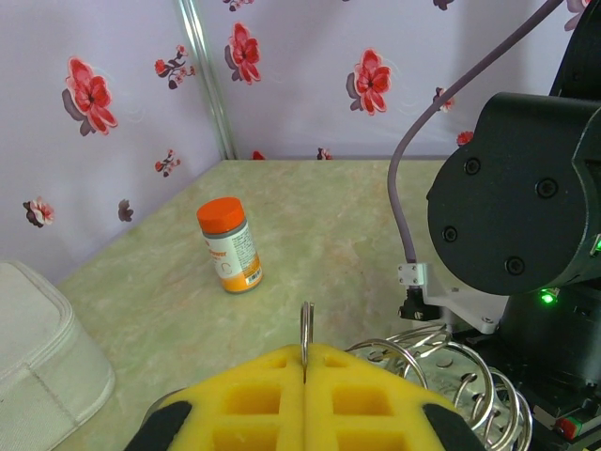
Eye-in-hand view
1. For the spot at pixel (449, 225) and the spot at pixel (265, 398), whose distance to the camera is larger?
I'd go with the spot at pixel (449, 225).
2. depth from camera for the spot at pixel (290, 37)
Estimated at 71.9 centimetres.
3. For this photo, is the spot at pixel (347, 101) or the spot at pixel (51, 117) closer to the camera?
Looks like the spot at pixel (51, 117).
